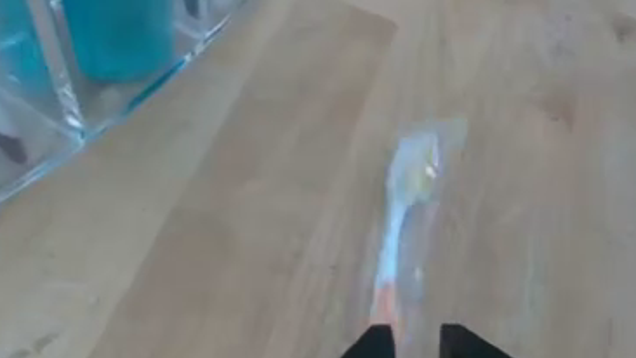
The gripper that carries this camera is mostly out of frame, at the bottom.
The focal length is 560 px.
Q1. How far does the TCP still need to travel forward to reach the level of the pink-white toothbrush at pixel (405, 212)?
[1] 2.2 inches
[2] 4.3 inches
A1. 2

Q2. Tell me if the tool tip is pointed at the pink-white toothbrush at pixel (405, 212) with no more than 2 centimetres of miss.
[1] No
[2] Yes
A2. 2

